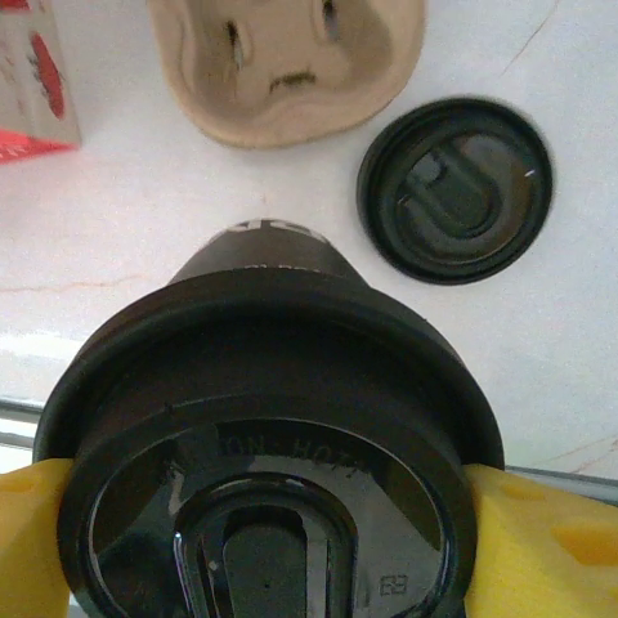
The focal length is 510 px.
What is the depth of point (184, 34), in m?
0.200
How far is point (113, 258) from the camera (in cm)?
28.7
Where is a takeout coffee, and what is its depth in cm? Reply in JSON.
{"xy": [265, 386], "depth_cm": 6.8}
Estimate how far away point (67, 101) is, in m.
0.264
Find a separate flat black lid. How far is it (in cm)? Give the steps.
Position in the image: (455, 189)
Edges: (416, 110), (497, 272)
Span in the image = √((497 - 416)² + (272 - 110)²) = 181 px
True span ≈ 8.7 cm
Distance from the camera = focal length · true span / span in the image = 510 · 8.7 / 181 = 24.5 cm
